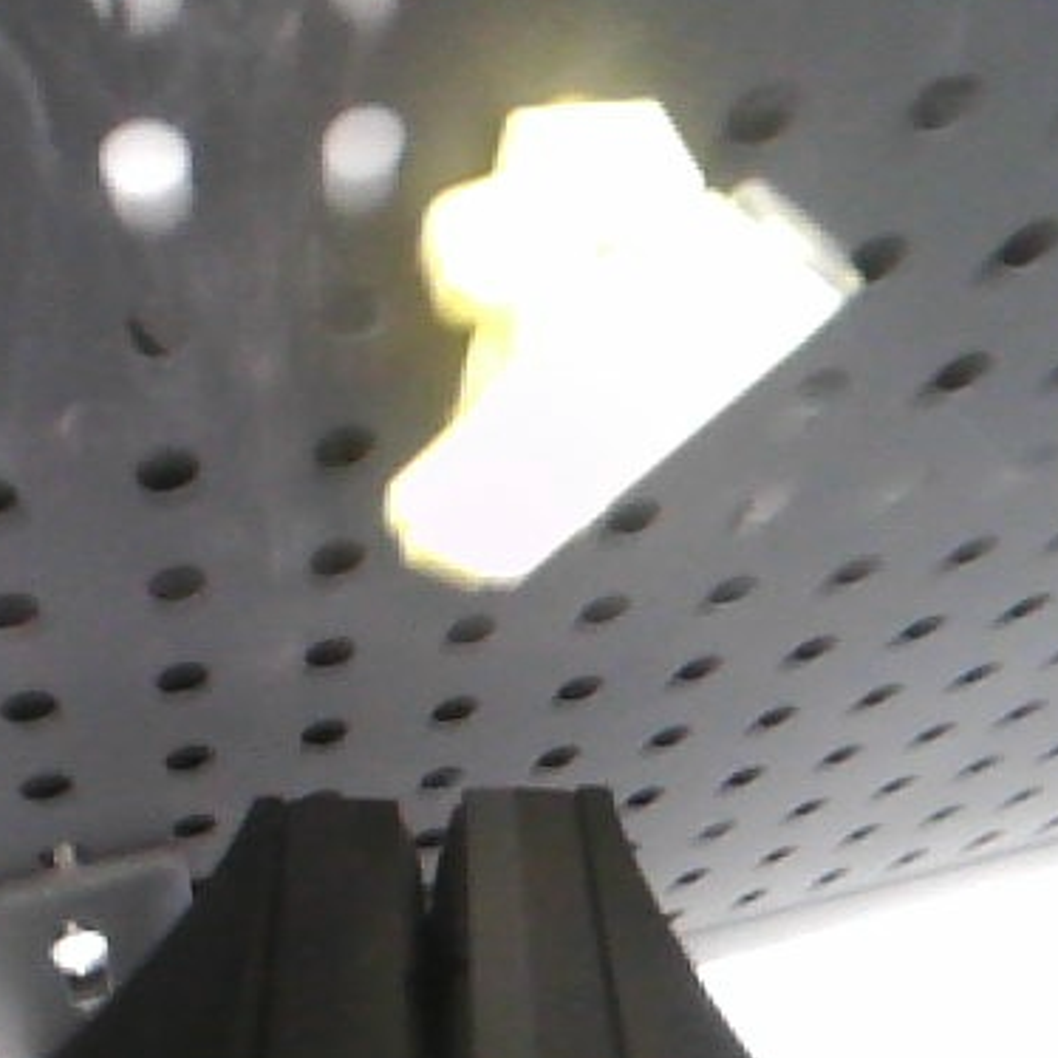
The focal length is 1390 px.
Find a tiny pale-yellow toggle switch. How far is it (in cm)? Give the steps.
Location: (626, 298)
Edge pixels: (443, 193), (666, 456)
Size in the image = √((666 - 443)² + (456 - 193)²) = 345 px
Physical size ≈ 3.4 cm
Distance from the camera = focal length · physical size / size in the image = 1390 · 3.4 / 345 = 13.7 cm
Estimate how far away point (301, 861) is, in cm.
9.7
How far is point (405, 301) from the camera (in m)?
0.137
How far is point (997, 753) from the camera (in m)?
0.239
